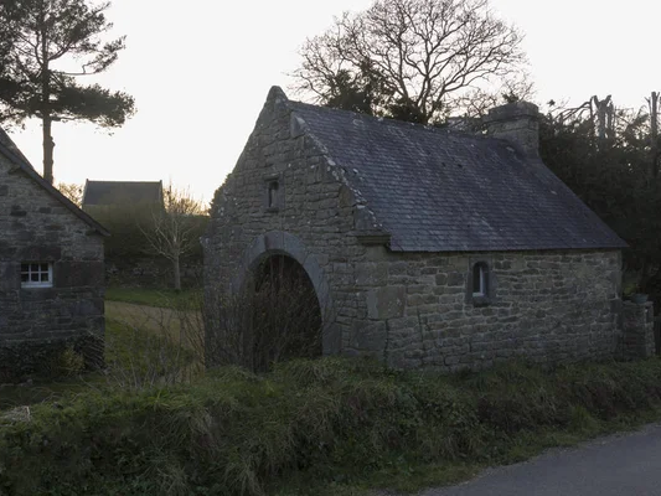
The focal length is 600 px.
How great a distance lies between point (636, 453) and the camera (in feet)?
27.3

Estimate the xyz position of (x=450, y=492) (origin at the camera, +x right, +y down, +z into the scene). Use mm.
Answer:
(1369, 2785, 6812)

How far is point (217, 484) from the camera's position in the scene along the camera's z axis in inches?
246

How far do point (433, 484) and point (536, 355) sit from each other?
5094 millimetres

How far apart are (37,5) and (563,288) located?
63.9 ft

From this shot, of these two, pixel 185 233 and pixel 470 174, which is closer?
pixel 470 174

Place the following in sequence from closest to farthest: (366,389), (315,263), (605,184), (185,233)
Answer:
1. (366,389)
2. (315,263)
3. (605,184)
4. (185,233)

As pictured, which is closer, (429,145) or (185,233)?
(429,145)

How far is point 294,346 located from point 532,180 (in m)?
7.08

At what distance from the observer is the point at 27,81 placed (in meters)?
21.0

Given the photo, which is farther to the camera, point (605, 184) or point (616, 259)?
point (605, 184)

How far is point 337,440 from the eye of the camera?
7191 mm

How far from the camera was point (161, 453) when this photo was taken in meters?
6.22

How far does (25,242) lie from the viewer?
499 inches

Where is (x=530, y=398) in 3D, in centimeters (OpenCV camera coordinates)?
(305, 230, 912)

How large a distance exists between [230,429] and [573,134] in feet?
44.7

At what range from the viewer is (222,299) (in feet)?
30.6

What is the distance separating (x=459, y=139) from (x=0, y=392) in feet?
35.0

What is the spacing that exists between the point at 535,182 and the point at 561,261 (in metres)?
2.54

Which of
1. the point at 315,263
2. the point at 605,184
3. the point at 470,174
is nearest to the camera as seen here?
the point at 315,263

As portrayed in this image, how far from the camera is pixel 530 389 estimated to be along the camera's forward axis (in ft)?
30.6

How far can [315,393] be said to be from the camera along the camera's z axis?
7.40 metres

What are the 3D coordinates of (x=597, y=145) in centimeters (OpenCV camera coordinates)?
(750, -288, 1675)
